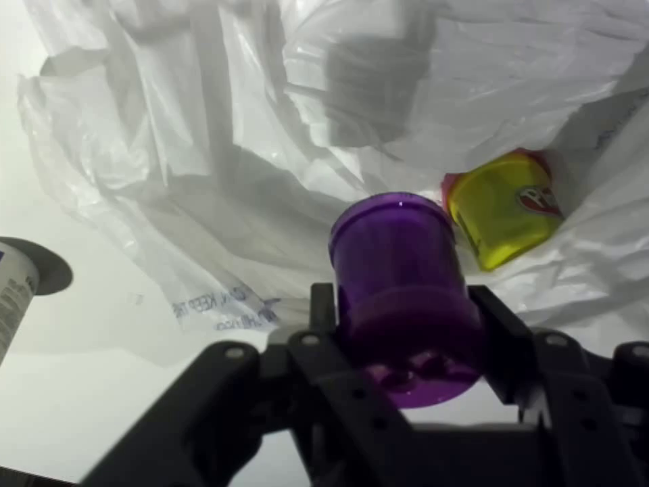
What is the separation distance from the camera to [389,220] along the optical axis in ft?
0.516

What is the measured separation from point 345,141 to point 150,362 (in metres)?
0.226

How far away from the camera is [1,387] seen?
359mm

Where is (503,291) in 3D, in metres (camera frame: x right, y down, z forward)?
(0.078, 0.021, 0.217)

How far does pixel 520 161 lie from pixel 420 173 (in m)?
0.042

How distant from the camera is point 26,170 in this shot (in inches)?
8.97

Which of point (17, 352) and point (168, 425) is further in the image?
point (17, 352)

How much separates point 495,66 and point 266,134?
96mm

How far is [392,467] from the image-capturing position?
0.246 ft

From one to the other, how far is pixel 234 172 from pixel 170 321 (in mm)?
137

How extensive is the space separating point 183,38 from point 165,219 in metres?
0.073

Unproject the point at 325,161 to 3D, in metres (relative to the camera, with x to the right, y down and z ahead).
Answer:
(0.000, -0.037, 0.225)

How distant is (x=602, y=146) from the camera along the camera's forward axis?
0.707 feet

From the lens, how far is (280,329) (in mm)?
216

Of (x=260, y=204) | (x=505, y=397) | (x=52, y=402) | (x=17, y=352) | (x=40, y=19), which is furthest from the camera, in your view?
(x=52, y=402)

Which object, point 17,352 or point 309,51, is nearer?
point 309,51

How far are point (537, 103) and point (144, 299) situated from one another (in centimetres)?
23.5

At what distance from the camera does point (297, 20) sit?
18.1 centimetres

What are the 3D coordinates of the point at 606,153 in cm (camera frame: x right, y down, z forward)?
(11.8, -3.8, 21.2)

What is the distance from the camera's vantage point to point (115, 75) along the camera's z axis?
0.619ft

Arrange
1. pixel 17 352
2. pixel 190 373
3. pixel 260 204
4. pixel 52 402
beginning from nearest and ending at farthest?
pixel 190 373, pixel 260 204, pixel 17 352, pixel 52 402

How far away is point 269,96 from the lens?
0.667 ft
